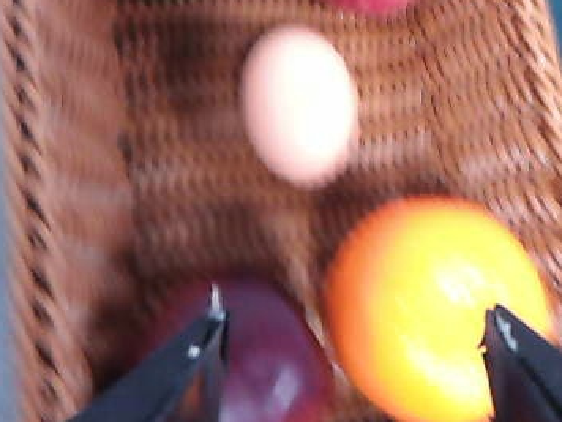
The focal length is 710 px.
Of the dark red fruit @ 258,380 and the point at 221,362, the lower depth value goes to the point at 221,362.
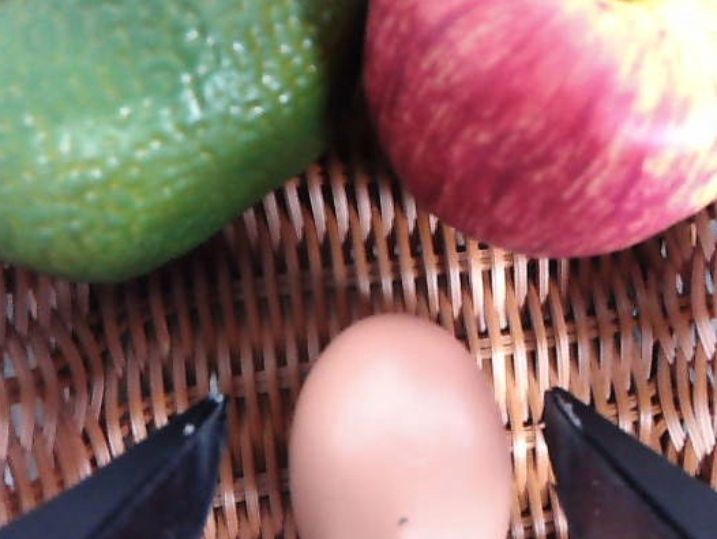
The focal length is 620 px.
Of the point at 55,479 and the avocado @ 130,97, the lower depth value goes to the avocado @ 130,97.
